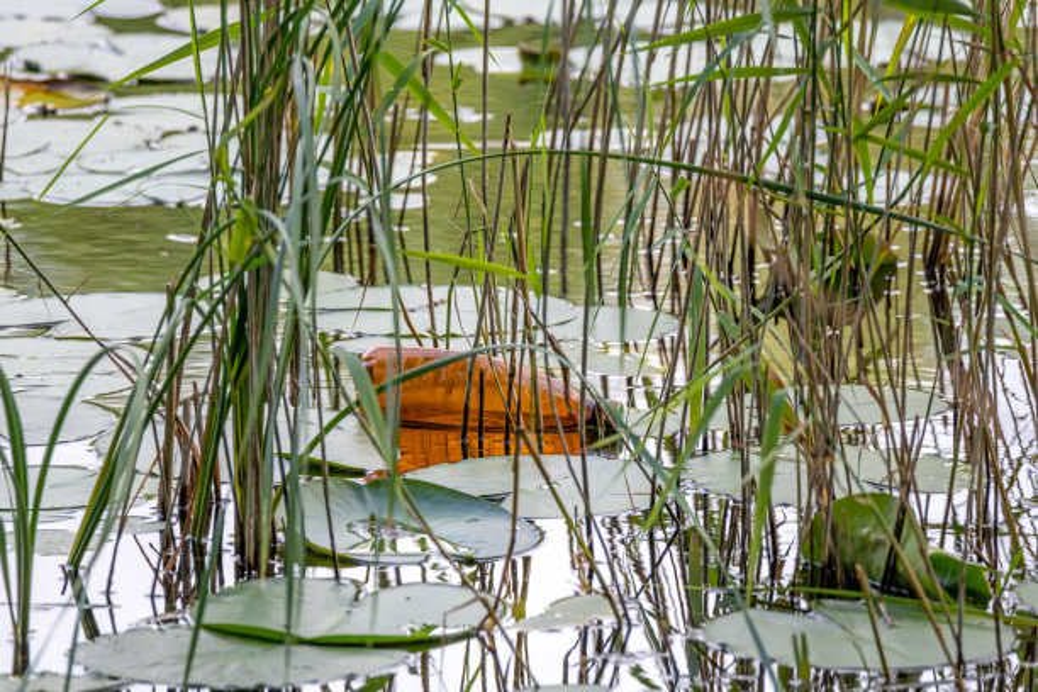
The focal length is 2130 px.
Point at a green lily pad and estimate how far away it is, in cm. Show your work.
Position in the image: (226, 658)
Opposite edges: (77, 655), (396, 665)
Size in pixels = √((396 - 77)² + (665 - 655)²) = 319 px
Actual size ≈ 26.0 cm
Distance = focal length × actual size / size in pixels = 2130 × 26.0 / 319 = 173.6 cm
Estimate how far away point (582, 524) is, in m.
2.066
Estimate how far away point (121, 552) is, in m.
2.005
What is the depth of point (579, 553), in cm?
198.0
